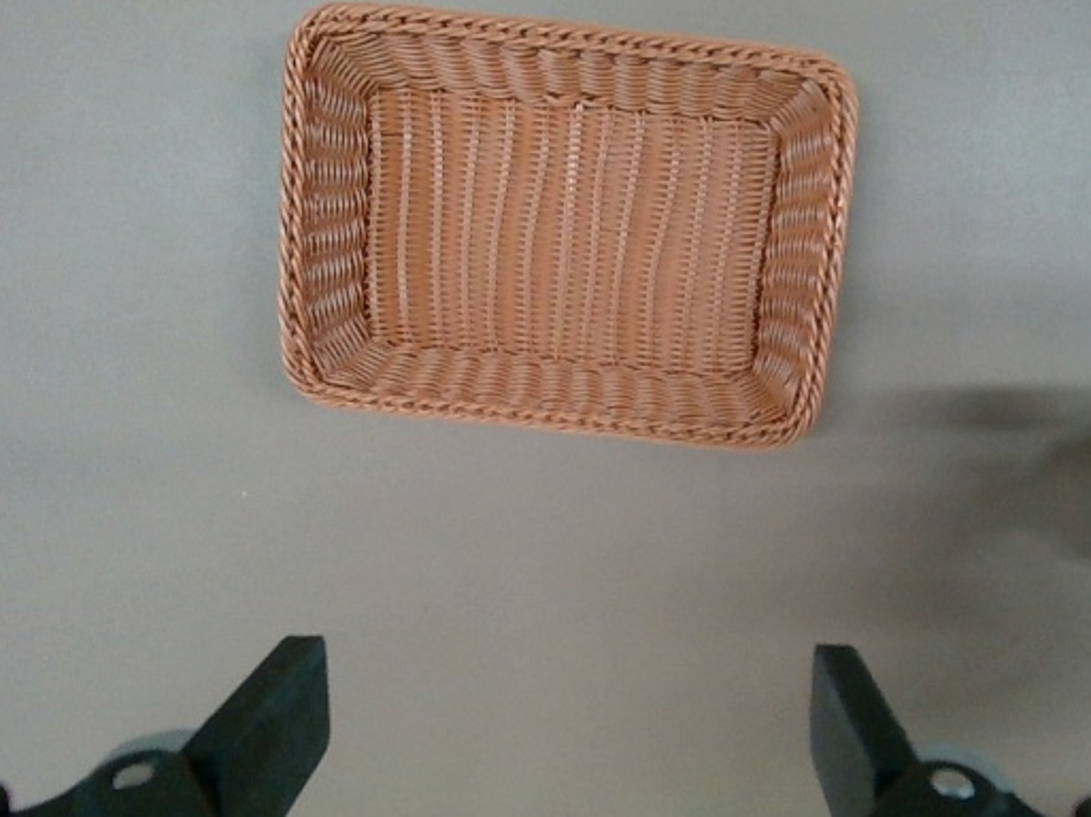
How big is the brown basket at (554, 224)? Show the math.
Real size ≈ 34.0 cm
Edges: (284, 197), (840, 254)
Size in pixels = √((840 − 284)² + (254 − 197)²) = 559 px
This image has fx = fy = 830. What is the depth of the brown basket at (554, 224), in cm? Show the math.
Depth = focal length × real size ÷ size in pixels = 830 × 34.0 ÷ 559 = 50.5 cm
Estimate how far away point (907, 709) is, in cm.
63.5
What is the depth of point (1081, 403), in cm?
59.1
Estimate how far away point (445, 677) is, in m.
0.627
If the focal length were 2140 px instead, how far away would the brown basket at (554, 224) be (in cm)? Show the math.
Depth = focal length × real size ÷ size in pixels = 2140 × 34.0 ÷ 559 = 130.2 cm
